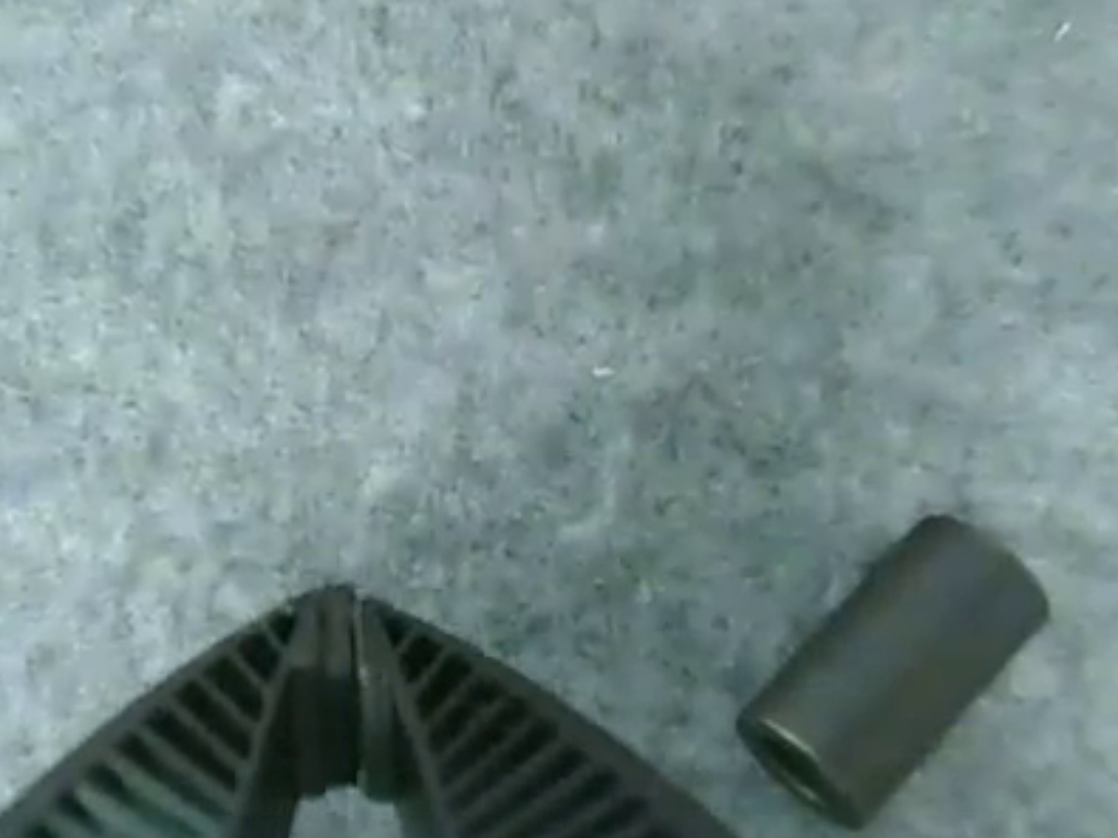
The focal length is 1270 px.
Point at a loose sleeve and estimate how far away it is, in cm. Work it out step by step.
Position in the image: (892, 672)
Endpoints: (788, 785), (1001, 547)
Apparent span = sqrt((1001 - 788)^2 + (785 - 547)^2) = 319 px
Real span ≈ 3.6 cm
Distance = focal length * real span / apparent span = 1270 * 3.6 / 319 = 14.3 cm
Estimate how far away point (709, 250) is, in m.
0.171
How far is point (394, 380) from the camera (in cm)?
16.5
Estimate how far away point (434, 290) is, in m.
0.168
